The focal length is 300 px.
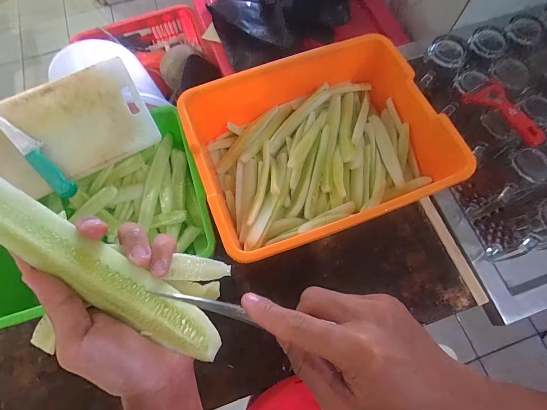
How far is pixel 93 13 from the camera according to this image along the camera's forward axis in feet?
6.516

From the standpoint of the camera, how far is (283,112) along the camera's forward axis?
649 mm

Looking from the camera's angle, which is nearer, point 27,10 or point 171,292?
point 171,292

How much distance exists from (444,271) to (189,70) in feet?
2.482

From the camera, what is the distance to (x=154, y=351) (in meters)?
0.210

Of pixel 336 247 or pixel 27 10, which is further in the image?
pixel 27 10

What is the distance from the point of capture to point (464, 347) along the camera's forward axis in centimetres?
129.4

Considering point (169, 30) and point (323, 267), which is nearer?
point (323, 267)

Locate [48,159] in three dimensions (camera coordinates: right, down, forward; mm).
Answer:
(-388, -79, 516)

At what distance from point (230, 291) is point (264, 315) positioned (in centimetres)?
39.2

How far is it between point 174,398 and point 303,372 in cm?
10.0

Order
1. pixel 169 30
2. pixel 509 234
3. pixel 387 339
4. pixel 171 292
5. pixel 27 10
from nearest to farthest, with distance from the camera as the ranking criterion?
pixel 387 339, pixel 171 292, pixel 509 234, pixel 169 30, pixel 27 10

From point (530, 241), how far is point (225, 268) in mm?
534

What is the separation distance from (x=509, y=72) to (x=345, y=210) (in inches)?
16.89

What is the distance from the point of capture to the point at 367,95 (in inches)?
26.61

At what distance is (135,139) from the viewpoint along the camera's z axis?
1.753 ft

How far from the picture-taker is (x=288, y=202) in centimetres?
59.2

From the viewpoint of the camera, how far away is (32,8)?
1928mm

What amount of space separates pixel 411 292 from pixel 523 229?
0.703 ft

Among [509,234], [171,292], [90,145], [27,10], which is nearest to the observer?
[171,292]

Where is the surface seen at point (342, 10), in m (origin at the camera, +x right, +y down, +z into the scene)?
(0.186, -0.526, 0.812)

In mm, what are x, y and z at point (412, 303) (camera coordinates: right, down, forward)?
(264, 187, 571)

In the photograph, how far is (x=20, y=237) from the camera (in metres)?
0.185
